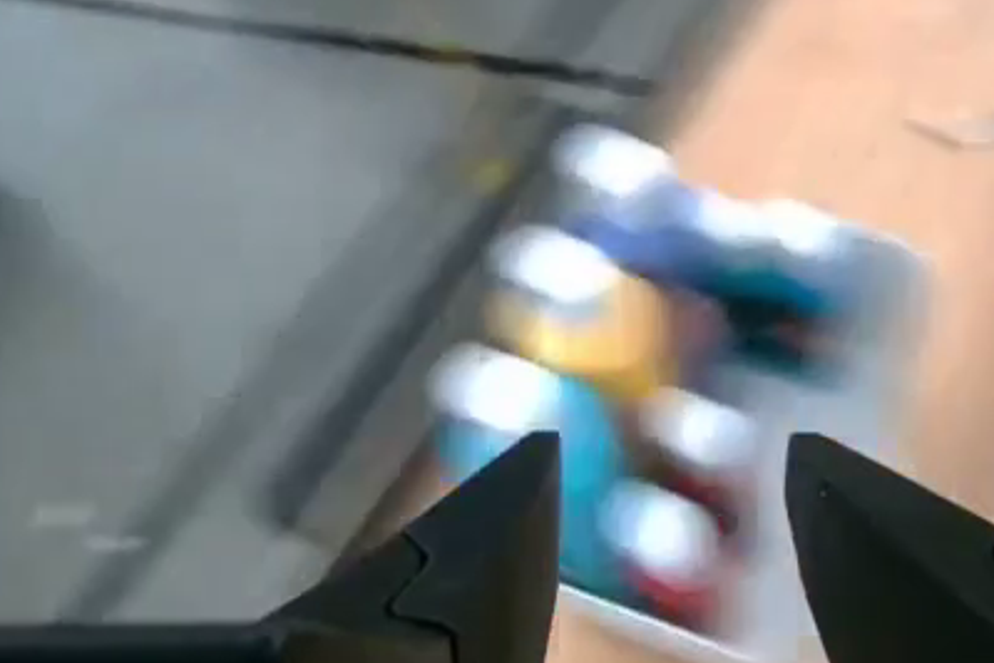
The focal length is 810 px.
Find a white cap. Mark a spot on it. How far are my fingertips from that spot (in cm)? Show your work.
Where the fingertips would meet: pixel (680, 475), depth ≈ 11.0 cm
White cap: pixel (495, 391), depth ≈ 25.0 cm
Ahead = object depth - fingertip depth = 25.0 - 11.0 = 14.0 cm
Right of the fingertips ≈ -4.4 cm
Down from the fingertips ≈ -0.2 cm
Distance = √(ahead² + right² + down²) = √(14.0² + (-4.4)² + (-0.2)²) = 14.7 cm
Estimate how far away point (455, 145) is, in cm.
204.2
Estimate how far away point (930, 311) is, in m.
0.427
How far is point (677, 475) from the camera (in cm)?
30.0
